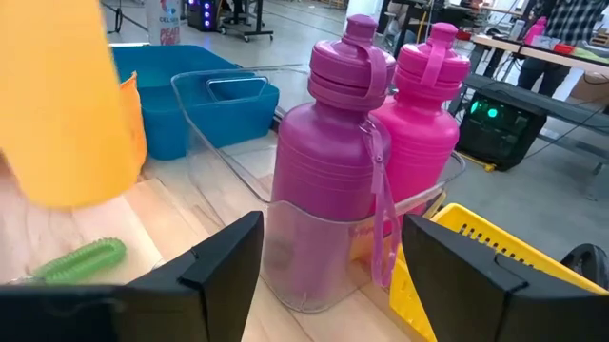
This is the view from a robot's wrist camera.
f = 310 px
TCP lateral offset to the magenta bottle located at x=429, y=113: 7.7 centimetres right
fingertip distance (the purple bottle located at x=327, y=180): 7.2 centimetres
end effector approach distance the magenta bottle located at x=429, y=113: 12.4 centimetres
